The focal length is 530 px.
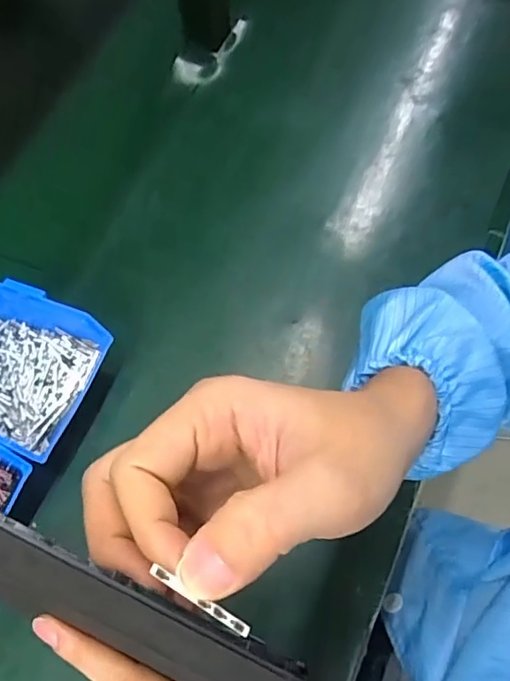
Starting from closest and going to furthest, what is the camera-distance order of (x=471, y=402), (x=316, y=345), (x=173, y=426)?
(x=173, y=426)
(x=471, y=402)
(x=316, y=345)

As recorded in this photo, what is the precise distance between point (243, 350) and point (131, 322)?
10.4 centimetres

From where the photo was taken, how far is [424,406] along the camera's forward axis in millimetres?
236

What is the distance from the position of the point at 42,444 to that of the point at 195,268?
0.723ft

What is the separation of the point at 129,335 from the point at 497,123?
1.534 feet

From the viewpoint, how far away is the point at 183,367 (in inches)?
17.97

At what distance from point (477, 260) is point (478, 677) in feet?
0.910

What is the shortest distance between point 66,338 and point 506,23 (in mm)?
598

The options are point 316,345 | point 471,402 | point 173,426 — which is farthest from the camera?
point 316,345

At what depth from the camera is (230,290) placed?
19.91 inches

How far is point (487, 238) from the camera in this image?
532 mm

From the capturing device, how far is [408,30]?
72.8 centimetres

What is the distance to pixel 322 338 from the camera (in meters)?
0.484

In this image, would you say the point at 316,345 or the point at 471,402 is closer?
the point at 471,402

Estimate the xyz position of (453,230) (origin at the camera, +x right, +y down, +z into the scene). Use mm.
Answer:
(173, -87, 530)

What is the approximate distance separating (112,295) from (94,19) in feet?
2.790

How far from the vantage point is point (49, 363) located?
1.450ft

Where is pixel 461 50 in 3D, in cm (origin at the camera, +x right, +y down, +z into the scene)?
(21.7, -30.2, 68.0)

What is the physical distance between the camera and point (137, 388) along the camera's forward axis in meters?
0.460

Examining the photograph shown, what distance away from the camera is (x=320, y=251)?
21.16 inches

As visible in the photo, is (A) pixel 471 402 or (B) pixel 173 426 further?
(A) pixel 471 402

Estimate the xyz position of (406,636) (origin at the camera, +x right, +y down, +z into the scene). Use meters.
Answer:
(0.129, 0.266, 0.447)
